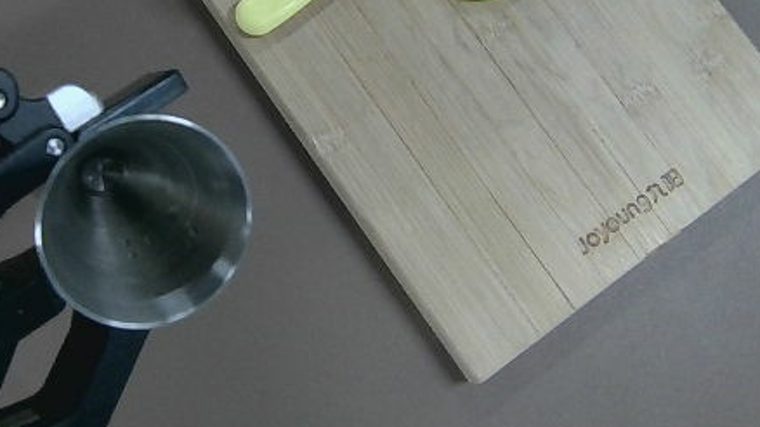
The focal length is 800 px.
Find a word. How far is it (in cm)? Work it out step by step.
Pixel: (646, 200)
Edges: (581, 249), (680, 175)
Apparent size = √((680 − 581)² + (249 − 175)²) = 124 px
Physical size ≈ 6.8 cm
Distance = focal length × physical size ÷ apparent size = 800 × 6.8 ÷ 124 = 43.9 cm
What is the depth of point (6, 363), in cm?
20.0
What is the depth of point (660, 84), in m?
0.435
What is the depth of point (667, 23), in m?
0.441
